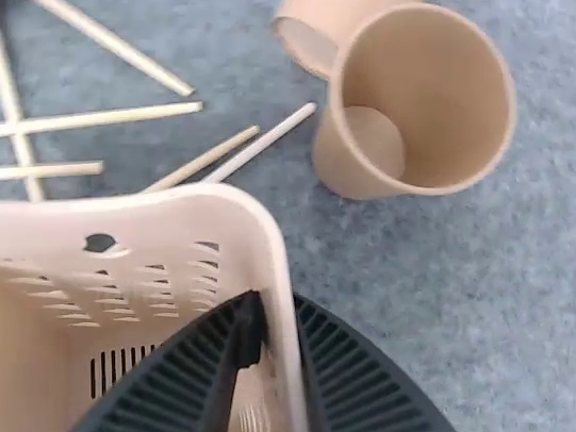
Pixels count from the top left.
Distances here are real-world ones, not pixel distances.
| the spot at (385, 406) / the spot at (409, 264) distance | 0.178 metres |
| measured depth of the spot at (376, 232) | 0.261 metres |
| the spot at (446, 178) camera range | 0.209 metres |
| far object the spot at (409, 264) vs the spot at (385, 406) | the spot at (409, 264) |
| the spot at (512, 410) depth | 0.265 metres |
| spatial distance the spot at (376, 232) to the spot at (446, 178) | 0.062 metres |
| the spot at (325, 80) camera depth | 0.263 metres |
